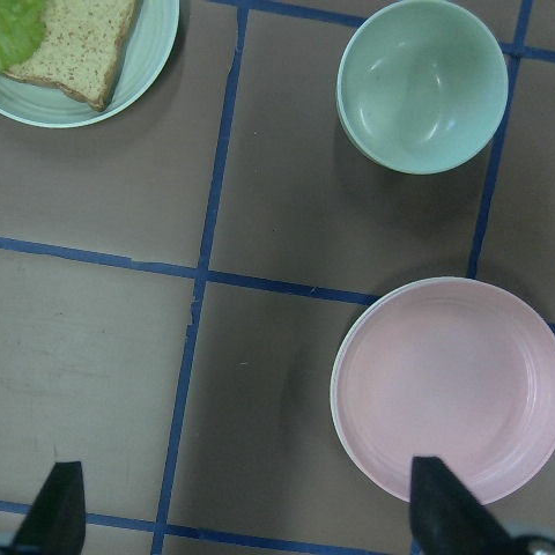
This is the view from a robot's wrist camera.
- How far away does the pink plate @ [449, 370] sit from the point where this was shot?
A. 936 millimetres
B. 255 millimetres
C. 133 millimetres
D. 488 millimetres
- D
- What lateral and vertical jog brings the TCP onto the line toward the cream-white plate @ [41, 106]?
A. left: 153 millimetres, then up: 171 millimetres
B. left: 153 millimetres, then down: 171 millimetres
C. right: 153 millimetres, then down: 171 millimetres
D. right: 153 millimetres, then up: 171 millimetres
- A
- What side-to-side motion aligns the claw with the pink plate @ [449, 370]?
A. right: 210 millimetres
B. left: 210 millimetres
- A
- How far forward, along the gripper's axis, is the cream-white plate @ [41, 106] from the tips of the jaws?
A. 79 millimetres
B. 646 millimetres
C. 321 millimetres
D. 159 millimetres
- C
